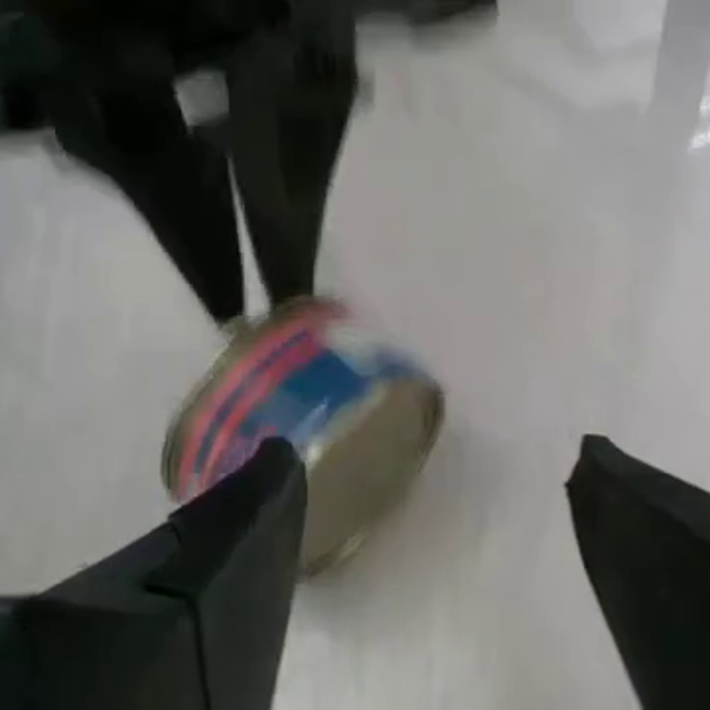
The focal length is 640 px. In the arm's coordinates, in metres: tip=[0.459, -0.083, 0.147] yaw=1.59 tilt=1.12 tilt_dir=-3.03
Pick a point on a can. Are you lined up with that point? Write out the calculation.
Can: at (306, 426)
Going straight down, the gripper lands at: (485, 690)
Error right in the picture ≈ -0.036 m
Error up in the picture ≈ 0.043 m
Picture right, in the arm's axes = (cos(yaw), sin(yaw)) = (cos(1.59), sin(1.59)) = (-0.019, 1.000)
Picture up, in the arm's axes = (-sin(yaw), cos(yaw)) = (-1.000, -0.019)
Move = error right · picture right + error up · picture up = -0.036 · (-0.019, 1.000) + 0.043 · (-1.000, -0.019) = (-0.042, -0.037) m
New position = tip + move = (0.459, -0.083) + (-0.042, -0.037) = (0.417, -0.120) m
Length of the move = √((-0.042)² + (-0.037)²) = 0.056 m
Lined up (within 0.02 m)? 0.056 ≥ 0.02, so no
